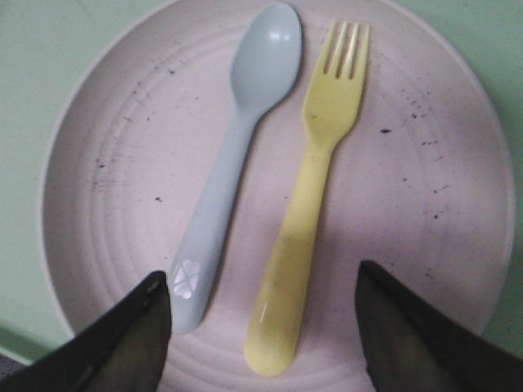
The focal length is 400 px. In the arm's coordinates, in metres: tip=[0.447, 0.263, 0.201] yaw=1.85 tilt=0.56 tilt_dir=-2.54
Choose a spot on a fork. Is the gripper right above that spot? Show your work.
Fork: at (315, 203)
Where the gripper would land: (295, 282)
Offset right in the picture ~ 0.010 m
Offset up in the picture ~ 0.034 m
Picture right, in the arm's axes = (cos(yaw), sin(yaw)) = (cos(1.85), sin(1.85)) = (-0.276, 0.961)
Picture up, in the arm's axes = (-sin(yaw), cos(yaw)) = (-0.961, -0.276)
Move = offset right * picture right + offset up * picture up = 0.010 * (-0.276, 0.961) + 0.034 * (-0.961, -0.276) = (-0.035, 0.000) m
New position = tip + move = (0.447, 0.263) + (-0.035, 0.000) = (0.412, 0.263) m
Distance to move = sqrt((-0.035)**2 + 0.000**2) = 0.035 m
Lined up (within 0.02 m)? 0.035 >= 0.02, so no
